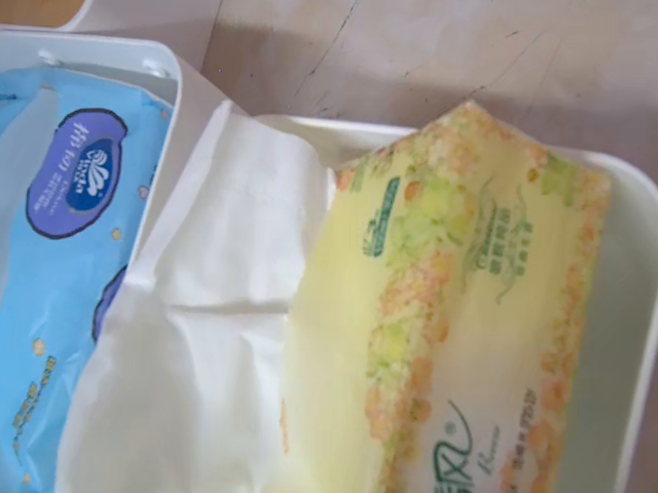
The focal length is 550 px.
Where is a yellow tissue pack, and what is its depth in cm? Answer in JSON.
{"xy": [437, 313], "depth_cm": 9.6}
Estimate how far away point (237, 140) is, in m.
0.138
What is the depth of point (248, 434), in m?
0.125
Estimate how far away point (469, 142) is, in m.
0.103
